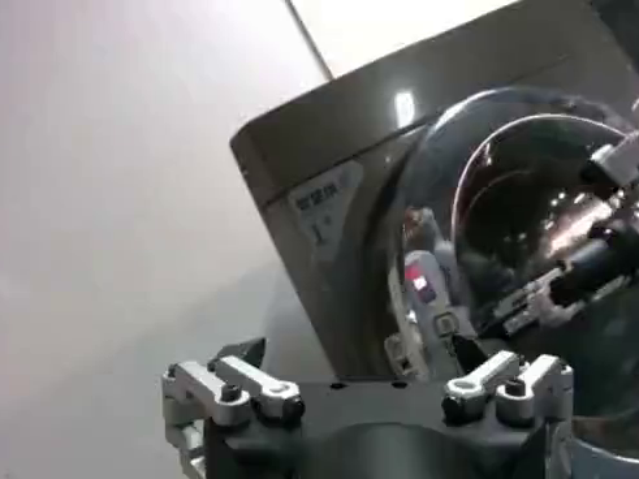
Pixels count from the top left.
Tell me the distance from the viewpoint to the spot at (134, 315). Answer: 1.20 m
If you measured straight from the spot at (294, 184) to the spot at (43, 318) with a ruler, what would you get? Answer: 0.96 m
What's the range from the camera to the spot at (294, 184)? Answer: 0.63 m
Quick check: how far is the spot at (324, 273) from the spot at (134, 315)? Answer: 0.80 m
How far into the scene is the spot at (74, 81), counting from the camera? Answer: 1.38 m
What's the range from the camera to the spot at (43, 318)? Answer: 1.20 m
